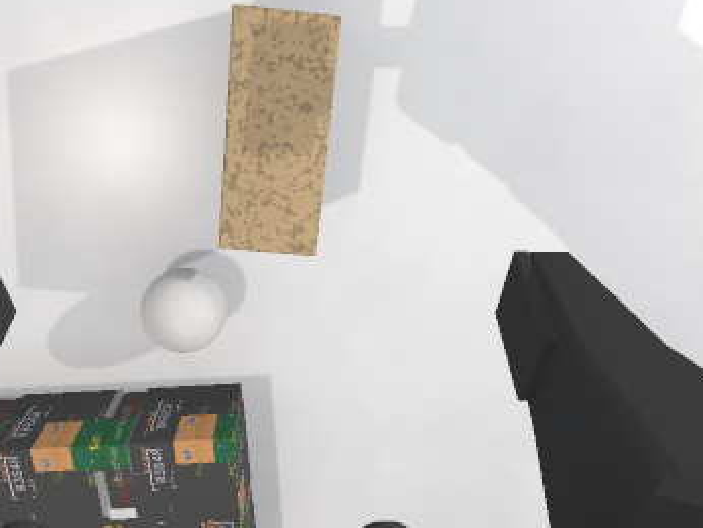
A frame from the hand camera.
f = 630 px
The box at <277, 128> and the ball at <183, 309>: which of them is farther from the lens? the ball
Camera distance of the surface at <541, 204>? ~0.31 m
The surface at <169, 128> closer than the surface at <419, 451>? yes
